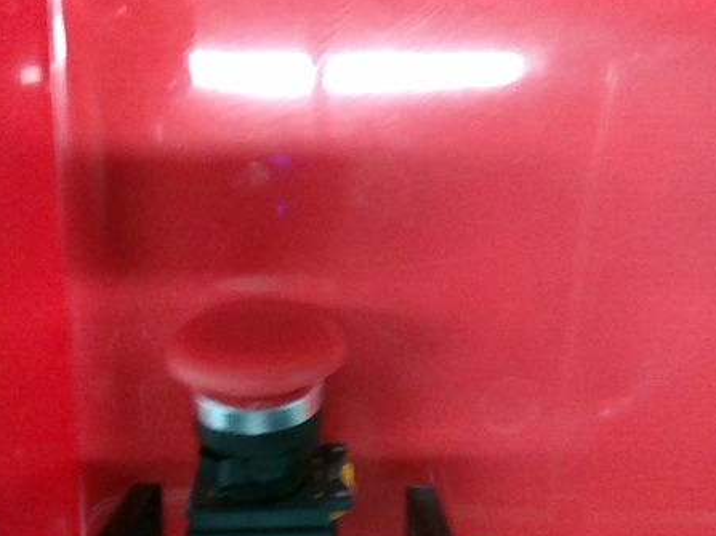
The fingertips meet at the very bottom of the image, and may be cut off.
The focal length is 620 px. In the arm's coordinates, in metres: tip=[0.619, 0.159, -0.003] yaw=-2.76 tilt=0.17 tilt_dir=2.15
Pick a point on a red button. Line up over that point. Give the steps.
Red button: pixel (257, 440)
Where the gripper would land: (283, 513)
Offset right in the image ≈ -0.004 m
Offset up in the image ≈ 0.036 m
Image right, in the arm's axes = (cos(yaw), sin(yaw)) = (cos(-2.76), sin(-2.76)) = (-0.928, -0.372)
Image up, in the arm's axes = (-sin(yaw), cos(yaw)) = (0.372, -0.928)
Move = offset right × image right + offset up × image up = -0.004 × (-0.928, -0.372) + 0.036 × (0.372, -0.928) = (0.017, -0.032) m
Goal = tip + move = (0.619, 0.159) + (0.017, -0.032) = (0.636, 0.127) m
Length of the move = √(0.017² + (-0.032)²) = 0.036 m
Lined up already (within 0.02 m)? 0.036 ≥ 0.02, so no
